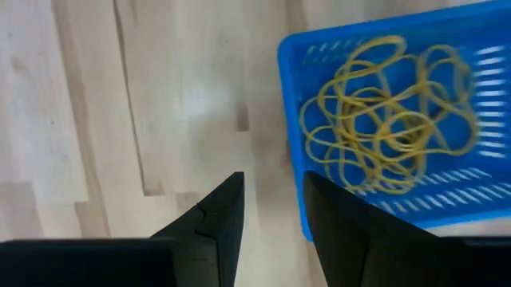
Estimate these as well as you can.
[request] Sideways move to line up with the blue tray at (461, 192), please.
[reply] 12.4 centimetres right
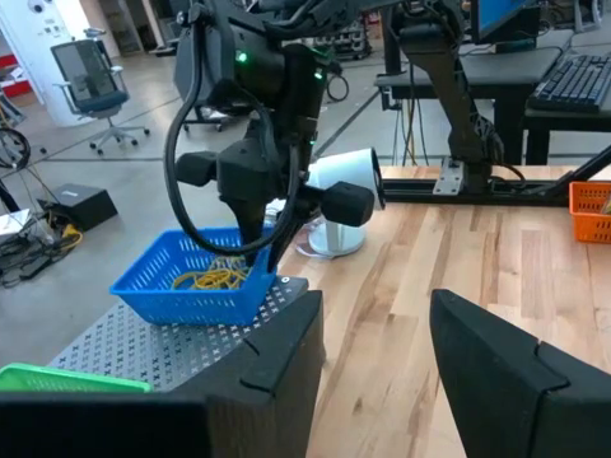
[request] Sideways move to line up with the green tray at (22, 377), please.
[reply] 27.2 centimetres left
